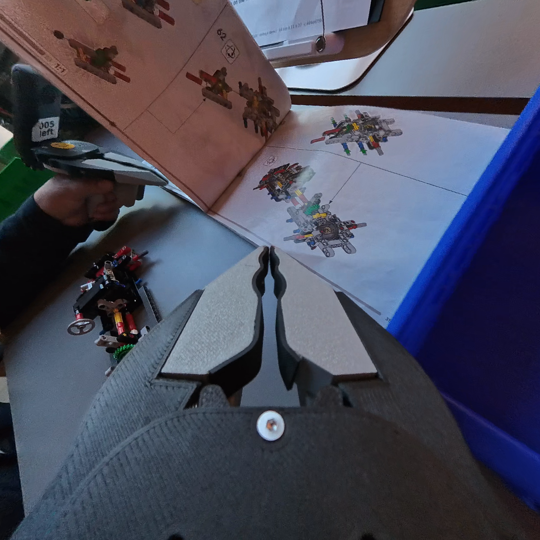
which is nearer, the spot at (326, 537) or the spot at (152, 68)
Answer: The spot at (326, 537).
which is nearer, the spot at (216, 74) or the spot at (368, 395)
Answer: The spot at (368, 395).
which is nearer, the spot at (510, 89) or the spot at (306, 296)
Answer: The spot at (306, 296).
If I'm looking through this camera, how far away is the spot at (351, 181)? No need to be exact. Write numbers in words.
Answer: Nine inches.
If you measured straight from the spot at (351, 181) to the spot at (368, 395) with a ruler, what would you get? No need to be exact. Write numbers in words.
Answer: Eight inches.
